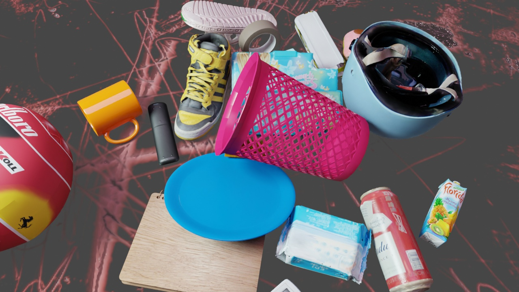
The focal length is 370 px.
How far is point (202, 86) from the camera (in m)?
0.72
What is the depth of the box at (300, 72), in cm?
76.2
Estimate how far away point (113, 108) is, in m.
0.70
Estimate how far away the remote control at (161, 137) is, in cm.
74.7
